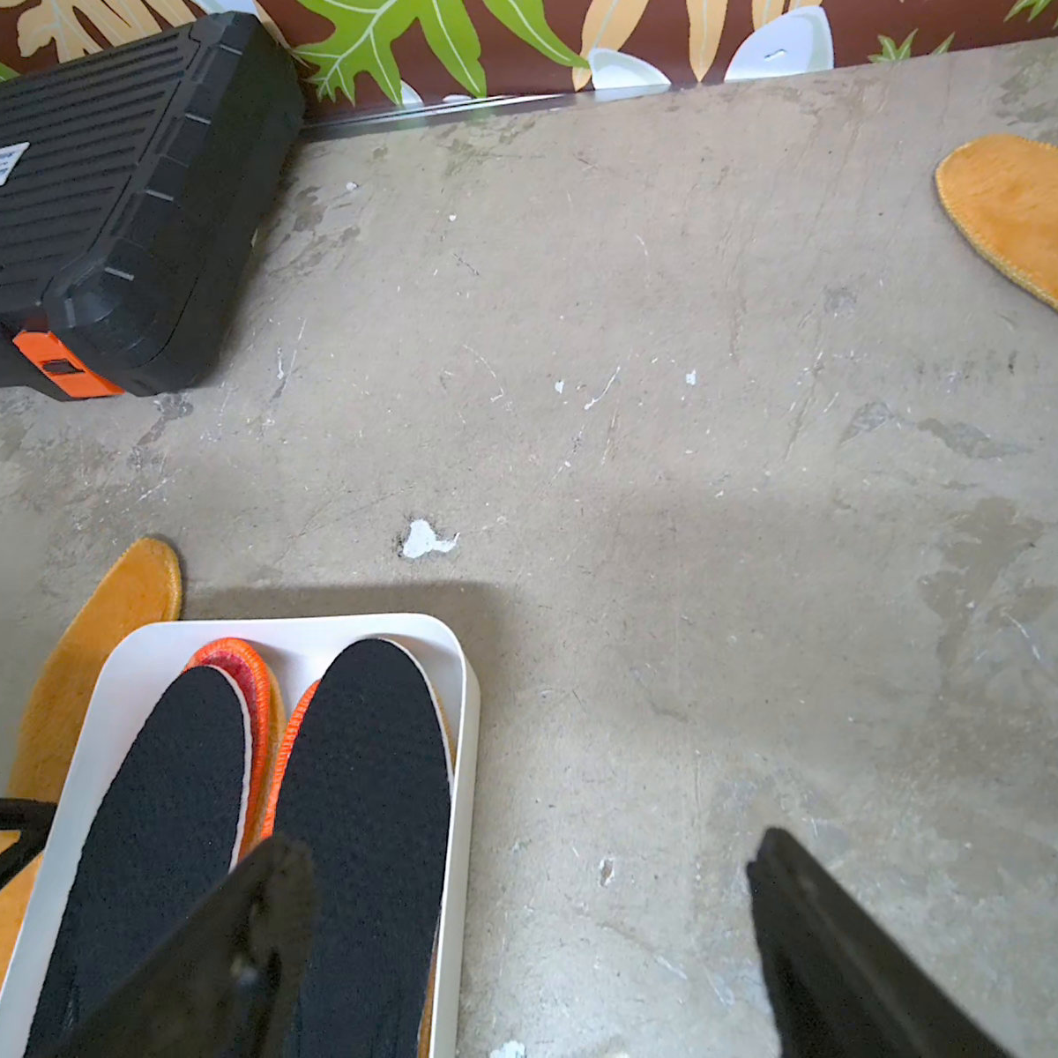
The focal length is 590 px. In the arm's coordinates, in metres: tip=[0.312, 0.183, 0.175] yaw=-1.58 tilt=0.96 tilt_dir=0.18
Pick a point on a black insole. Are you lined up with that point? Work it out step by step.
Black insole: at (361, 799)
Spot straight below the gripper: (623, 859)
Error right in the image ~ -0.097 m
Error up in the image ~ 0.018 m
Image right, in the arm's axes = (cos(yaw), sin(yaw)) = (cos(-1.58), sin(-1.58)) = (-0.009, -1.000)
Image up, in the arm's axes = (-sin(yaw), cos(yaw)) = (1.000, -0.009)
Move = error right * image right + error up * image up = -0.097 * (-0.009, -1.000) + 0.018 * (1.000, -0.009) = (0.019, 0.097) m
Target = tip + move = (0.312, 0.183) + (0.019, 0.097) = (0.331, 0.280) m
Length of the move = sqrt(0.019**2 + 0.097**2) = 0.099 m
Lined up (within 0.02 m)? 0.099 >= 0.02, so no
